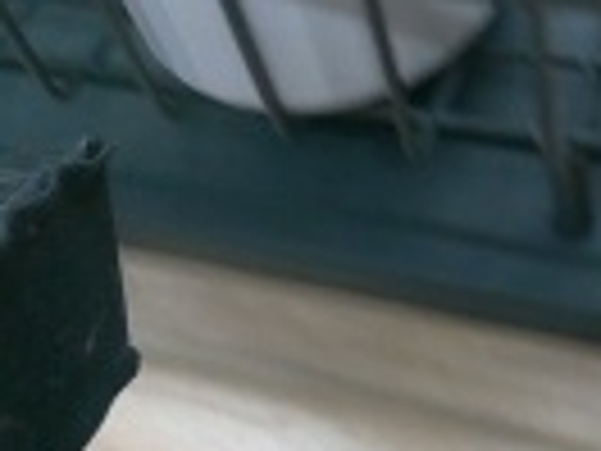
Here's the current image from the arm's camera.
How far are the spot at (339, 407) and the spot at (361, 220) from each other? [cm] Answer: 4.0 cm or so.
Range to the spot at (298, 225)? [cm] Answer: 23.1 cm, roughly.
How much is the distance from the spot at (270, 102) to the spot at (298, 225)? [cm] Answer: Close to 2.9 cm.
depth of the spot at (270, 102)
[cm] Answer: The camera is 22.2 cm from the spot at (270, 102).
